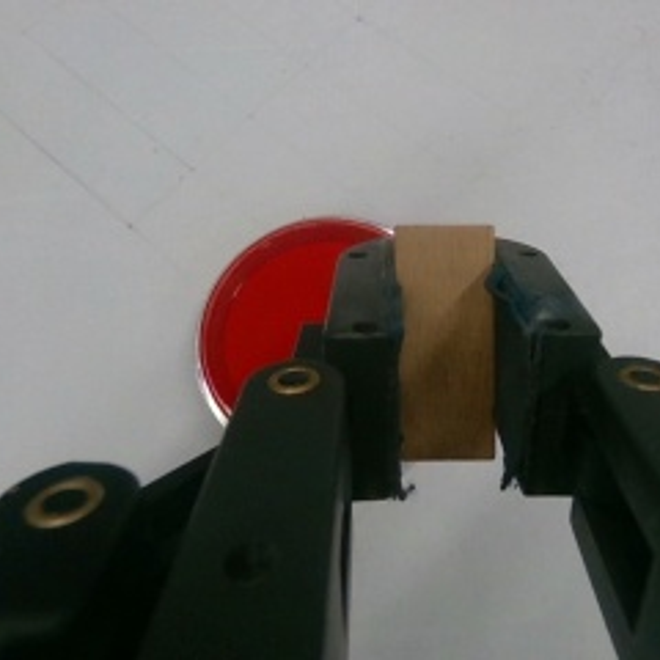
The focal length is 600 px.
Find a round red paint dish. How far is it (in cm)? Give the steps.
Pixel: (273, 312)
Endpoints: (199, 376), (344, 218)
Apparent span = √((344 - 199)² + (376 - 218)²) = 214 px
True span ≈ 6.7 cm
Distance = focal length × true span / apparent span = 600 × 6.7 / 214 = 18.8 cm
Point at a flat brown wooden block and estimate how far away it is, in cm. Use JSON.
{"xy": [446, 339], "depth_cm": 10.2}
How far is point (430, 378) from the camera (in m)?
0.103
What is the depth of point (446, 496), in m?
0.178
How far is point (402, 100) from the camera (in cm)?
22.3
